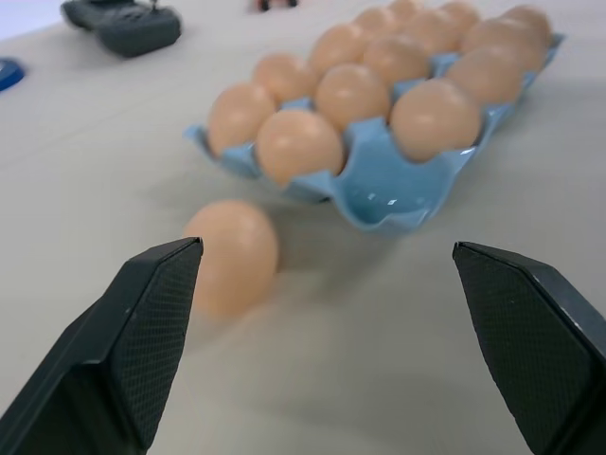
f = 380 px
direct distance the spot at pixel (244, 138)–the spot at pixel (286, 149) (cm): 4
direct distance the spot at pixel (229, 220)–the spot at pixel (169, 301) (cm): 7
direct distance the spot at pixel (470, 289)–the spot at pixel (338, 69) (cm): 15
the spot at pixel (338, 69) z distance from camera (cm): 20
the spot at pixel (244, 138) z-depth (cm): 20
